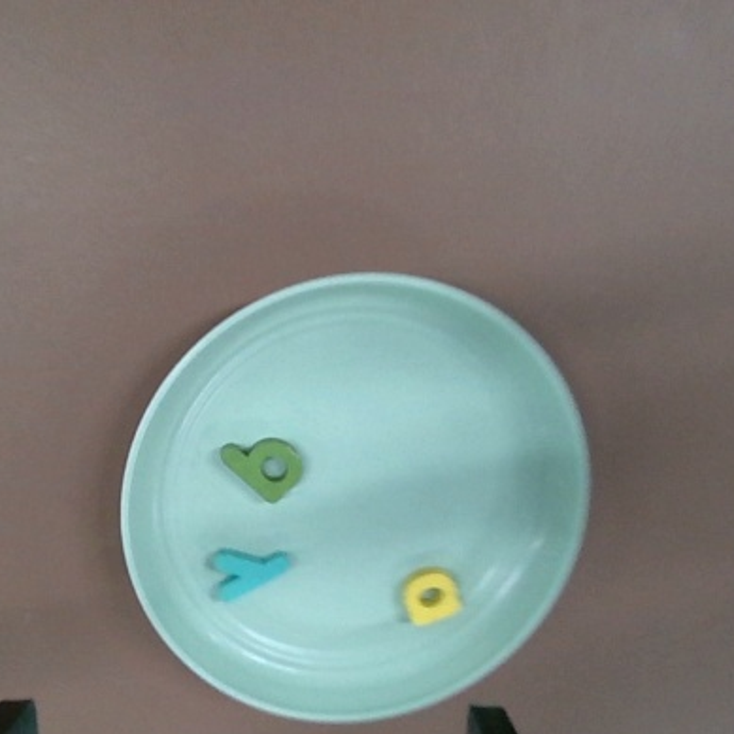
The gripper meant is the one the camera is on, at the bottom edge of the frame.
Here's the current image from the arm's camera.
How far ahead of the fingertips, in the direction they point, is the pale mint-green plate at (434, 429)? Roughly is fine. 16 centimetres
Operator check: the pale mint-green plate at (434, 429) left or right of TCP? right
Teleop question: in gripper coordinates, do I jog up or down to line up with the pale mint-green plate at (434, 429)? up
